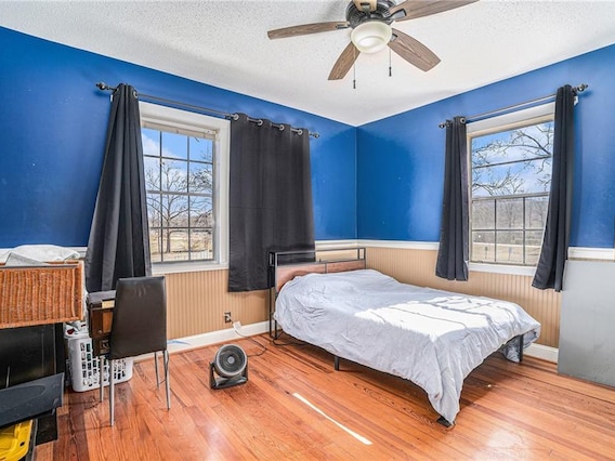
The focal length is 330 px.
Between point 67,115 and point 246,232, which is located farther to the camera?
point 246,232

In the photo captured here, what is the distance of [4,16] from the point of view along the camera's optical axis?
234 cm

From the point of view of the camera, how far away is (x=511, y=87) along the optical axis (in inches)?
127

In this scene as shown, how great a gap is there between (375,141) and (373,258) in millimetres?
1606

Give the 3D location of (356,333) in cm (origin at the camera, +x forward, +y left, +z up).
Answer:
(258, -38, -80)

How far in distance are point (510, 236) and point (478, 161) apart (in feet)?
2.88

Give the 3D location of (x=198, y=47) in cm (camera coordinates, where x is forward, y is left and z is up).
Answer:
(271, 89, 150)

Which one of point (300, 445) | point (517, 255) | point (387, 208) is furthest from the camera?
point (387, 208)

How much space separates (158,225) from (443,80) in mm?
3154

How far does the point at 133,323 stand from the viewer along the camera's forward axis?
6.95 ft

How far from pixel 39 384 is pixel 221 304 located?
8.90 feet

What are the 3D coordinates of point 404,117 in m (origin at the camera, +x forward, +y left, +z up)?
(4.20, -1.23, 1.43)

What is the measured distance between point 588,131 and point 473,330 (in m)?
1.99

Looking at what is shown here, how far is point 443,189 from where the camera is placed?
371 centimetres

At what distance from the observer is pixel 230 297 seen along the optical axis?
3.56 meters

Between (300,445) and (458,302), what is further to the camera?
(458,302)

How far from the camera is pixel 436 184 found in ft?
12.6

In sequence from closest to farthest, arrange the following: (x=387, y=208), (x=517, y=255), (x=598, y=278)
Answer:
(x=598, y=278) → (x=517, y=255) → (x=387, y=208)

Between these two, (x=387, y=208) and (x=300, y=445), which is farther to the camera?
(x=387, y=208)

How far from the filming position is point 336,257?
14.7 ft

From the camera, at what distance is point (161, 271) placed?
3.10 m

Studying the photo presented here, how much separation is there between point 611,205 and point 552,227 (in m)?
0.42

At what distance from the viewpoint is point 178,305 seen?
320 cm
